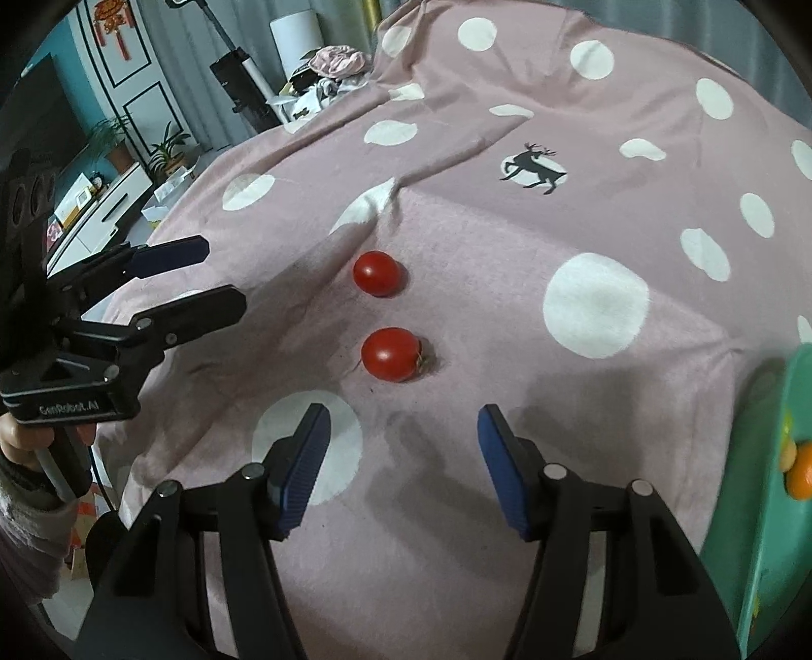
* **width of the bright red tomato @ (390,351) in scene:** 3.2 centimetres
* **the bright red tomato @ (390,351) z distance from camera:** 16.0 centimetres
